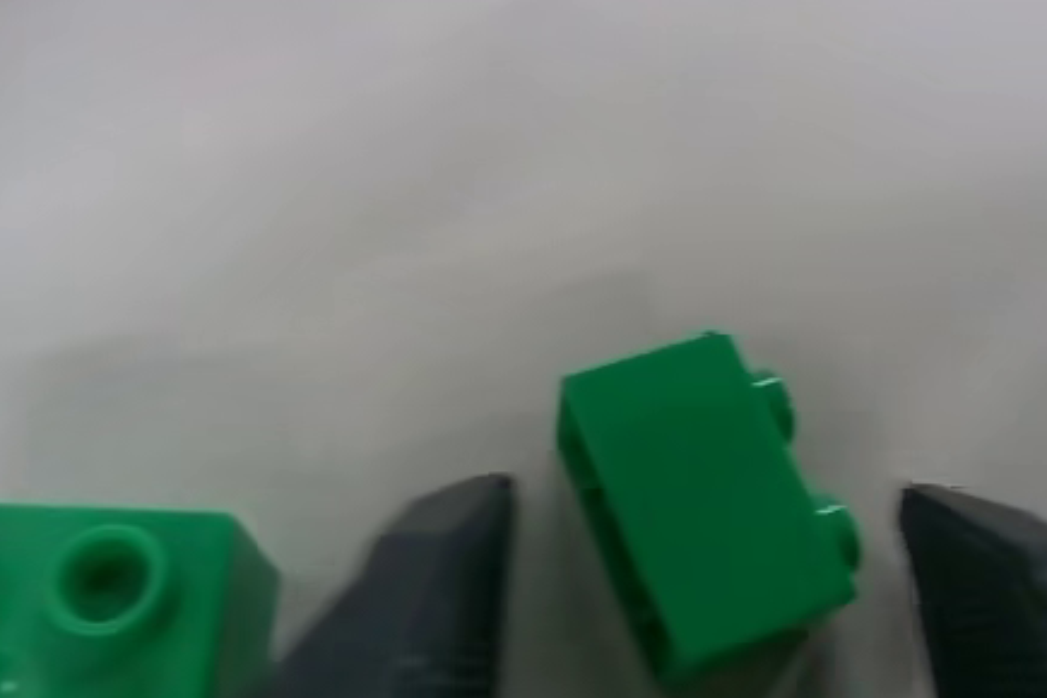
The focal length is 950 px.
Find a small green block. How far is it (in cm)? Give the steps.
Position in the image: (704, 504)
Opposite edges: (651, 352), (771, 644)
Span in the image = √((771 − 651)² + (644 − 352)²) = 316 px
Physical span ≈ 3.2 cm
Depth = focal length × physical span / span in the image = 950 × 3.2 / 316 = 9.6 cm
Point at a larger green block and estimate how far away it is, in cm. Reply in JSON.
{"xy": [30, 694], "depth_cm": 7.7}
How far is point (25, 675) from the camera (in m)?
0.08
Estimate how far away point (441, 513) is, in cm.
8.3
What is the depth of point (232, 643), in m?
0.09
